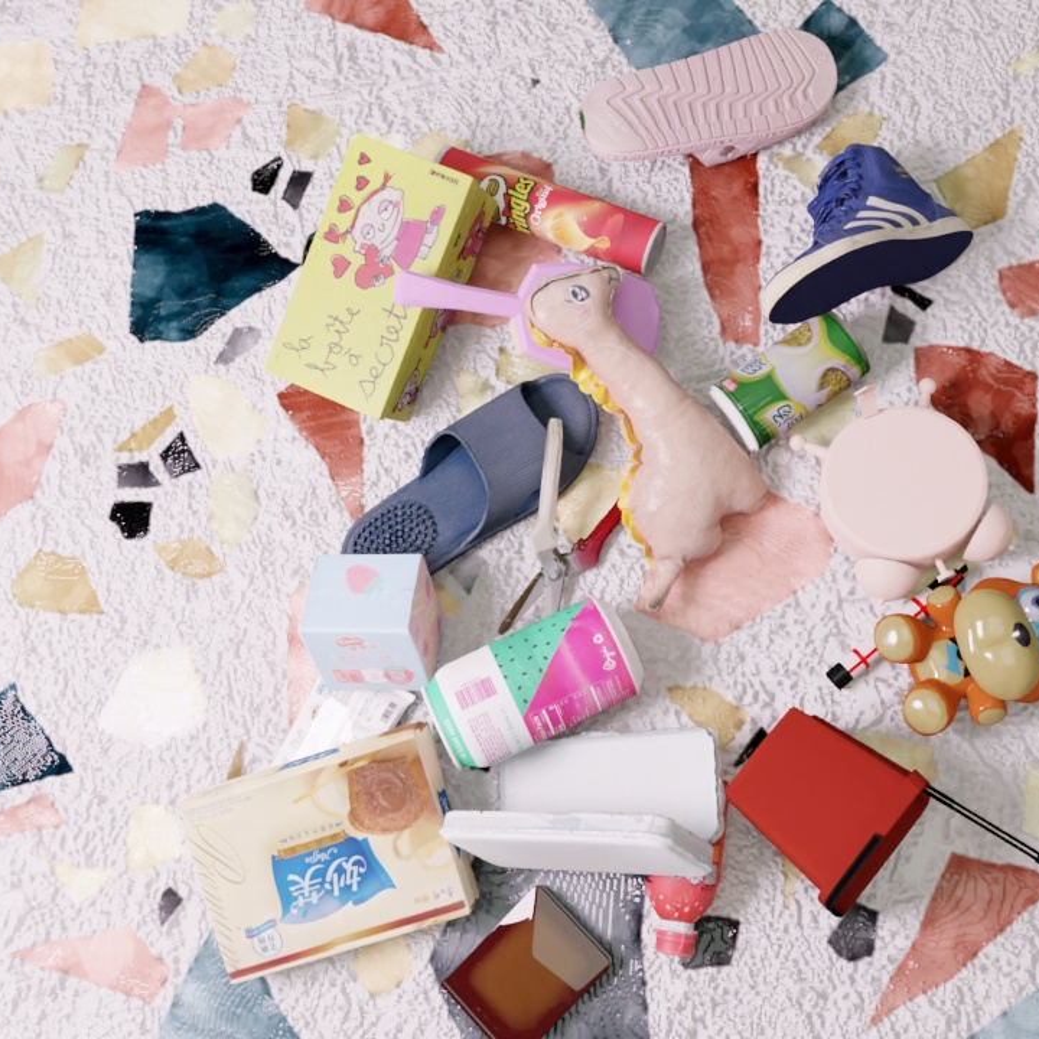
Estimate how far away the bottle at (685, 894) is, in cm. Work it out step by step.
Edges: (726, 801), (668, 955)
True size ≈ 12.9 cm
Apparent size = √((726 - 668)² + (955 - 801)²) = 165 px
Focal length ≈ 1320 px
Depth = focal length × true size / apparent size = 1320 × 12.9 / 165 = 103.2 cm
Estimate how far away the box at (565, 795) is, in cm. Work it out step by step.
Edges: (447, 815), (720, 835)
True size ≈ 20.8 cm
Apparent size = √((720 - 447)² + (835 - 815)²) = 274 px
Depth = focal length × true size / apparent size = 1320 × 20.8 / 274 = 100.2 cm
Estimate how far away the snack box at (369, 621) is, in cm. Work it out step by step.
Edges: (297, 626), (440, 625)
True size ≈ 11.8 cm
Apparent size = √((440 - 297)² + (626 - 625)²) = 143 px
Depth = focal length × true size / apparent size = 1320 × 11.8 / 143 = 108.9 cm
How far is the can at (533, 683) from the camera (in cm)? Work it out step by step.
Edges: (435, 729), (629, 636)
True size ≈ 17.3 cm
Apparent size = √((629 - 435)² + (729 - 636)²) = 215 px
Depth = focal length × true size / apparent size = 1320 × 17.3 / 215 = 106.2 cm
